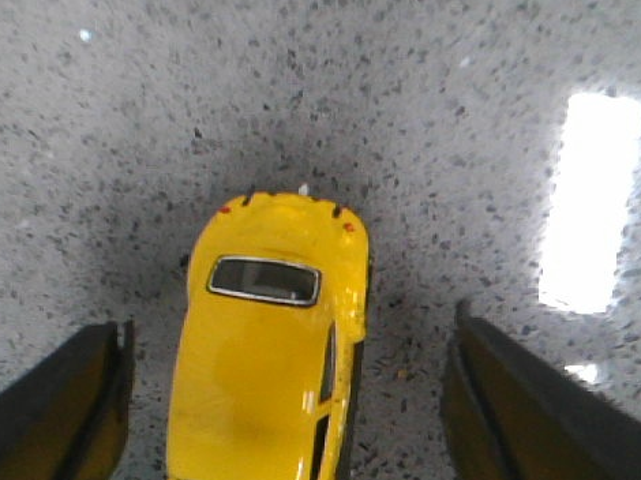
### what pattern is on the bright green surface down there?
the surface is grey rather than green, and it's covered in speckles.

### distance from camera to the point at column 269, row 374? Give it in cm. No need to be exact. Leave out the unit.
15

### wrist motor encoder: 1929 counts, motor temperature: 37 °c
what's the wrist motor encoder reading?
the wrist motor encoder reads 1929 counts.

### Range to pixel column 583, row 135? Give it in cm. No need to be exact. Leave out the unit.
18

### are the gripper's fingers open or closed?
open, spread apart

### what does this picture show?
a yellow toy car on a speckled grey surface, with two dark, blurry gripper fingers on either side of it.

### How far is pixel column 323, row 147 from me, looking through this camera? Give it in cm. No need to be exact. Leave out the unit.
19

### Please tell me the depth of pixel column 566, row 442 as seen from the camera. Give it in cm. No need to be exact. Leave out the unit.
8

